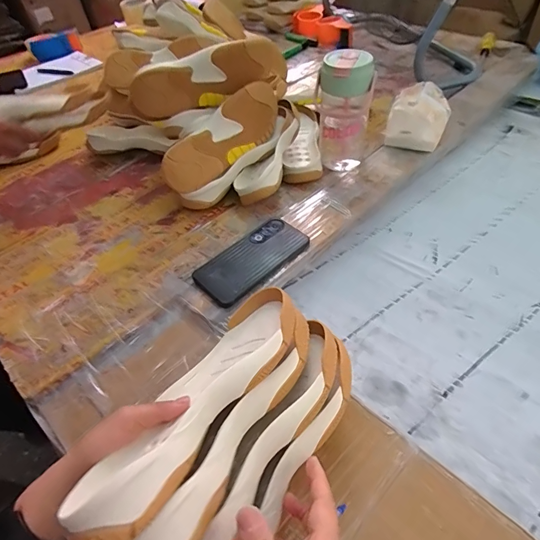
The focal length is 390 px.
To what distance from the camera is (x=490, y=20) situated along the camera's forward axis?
1797 mm

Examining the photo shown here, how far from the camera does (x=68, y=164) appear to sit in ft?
2.683

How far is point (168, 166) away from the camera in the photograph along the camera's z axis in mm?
609

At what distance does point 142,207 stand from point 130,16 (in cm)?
104.6

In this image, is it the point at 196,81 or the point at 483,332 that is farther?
the point at 196,81

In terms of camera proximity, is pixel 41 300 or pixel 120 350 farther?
pixel 41 300

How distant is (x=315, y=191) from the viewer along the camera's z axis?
67.4 cm

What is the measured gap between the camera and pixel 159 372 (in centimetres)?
46.5

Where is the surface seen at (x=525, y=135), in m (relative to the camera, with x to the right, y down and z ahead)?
(0.546, -0.287, 0.826)

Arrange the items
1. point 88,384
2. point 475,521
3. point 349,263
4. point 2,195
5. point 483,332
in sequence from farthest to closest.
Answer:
point 2,195 → point 349,263 → point 483,332 → point 88,384 → point 475,521

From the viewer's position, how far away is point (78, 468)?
294 mm

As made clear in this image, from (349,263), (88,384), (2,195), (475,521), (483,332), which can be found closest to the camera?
(475,521)

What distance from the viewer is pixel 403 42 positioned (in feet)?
3.593

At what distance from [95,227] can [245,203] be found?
256 mm

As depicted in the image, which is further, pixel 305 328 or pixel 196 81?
pixel 196 81

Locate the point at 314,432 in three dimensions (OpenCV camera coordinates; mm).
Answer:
(39, 142, 339)

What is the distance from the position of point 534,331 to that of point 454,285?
114 millimetres

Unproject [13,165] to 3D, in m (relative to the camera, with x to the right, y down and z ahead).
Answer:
(-0.536, -0.219, 0.807)

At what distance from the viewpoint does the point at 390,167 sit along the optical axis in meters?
0.691

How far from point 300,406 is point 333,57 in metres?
0.539

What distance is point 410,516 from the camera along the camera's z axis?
347 millimetres

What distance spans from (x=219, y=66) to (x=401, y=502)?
2.140 feet

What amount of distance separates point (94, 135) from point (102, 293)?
0.407 meters
